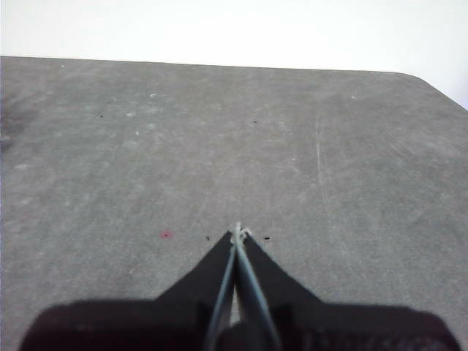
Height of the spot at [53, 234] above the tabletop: 0 inches.
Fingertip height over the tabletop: 5 inches.
